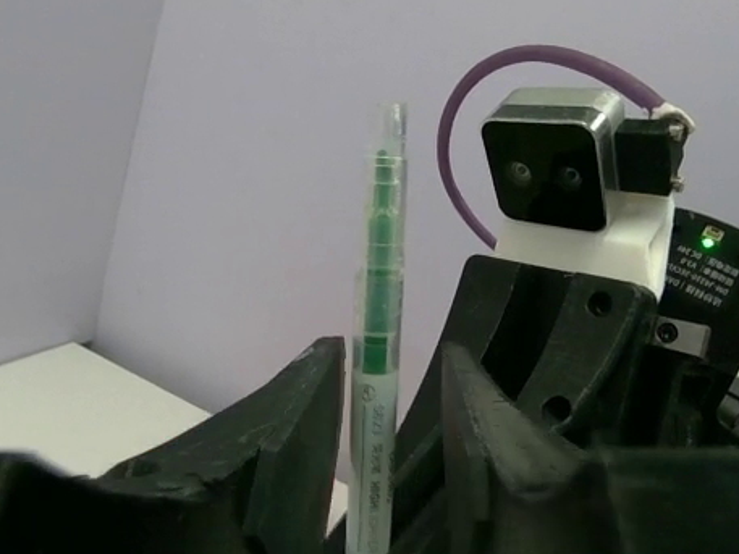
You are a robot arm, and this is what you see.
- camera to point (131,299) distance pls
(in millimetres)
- It's roughly 975 millimetres from the lens.
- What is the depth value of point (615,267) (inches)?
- I'd say 7.8 inches.
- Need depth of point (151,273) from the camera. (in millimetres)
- 954 millimetres.
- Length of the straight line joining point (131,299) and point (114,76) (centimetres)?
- The distance is about 32.3 centimetres.
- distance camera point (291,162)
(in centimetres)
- Its depth is about 84.2 centimetres.
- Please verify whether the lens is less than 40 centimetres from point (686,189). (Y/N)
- N
